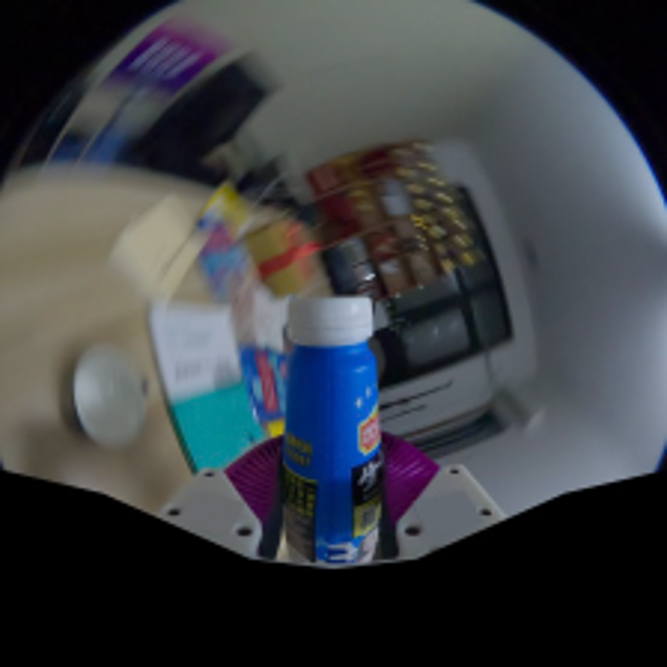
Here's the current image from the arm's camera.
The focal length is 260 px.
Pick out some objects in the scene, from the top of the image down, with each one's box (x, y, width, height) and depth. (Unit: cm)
- yellow and red package: [244, 220, 78, 78], 65.9 cm
- white and teal book: [149, 304, 116, 166], 36.7 cm
- blue snack package: [241, 345, 45, 78], 55.4 cm

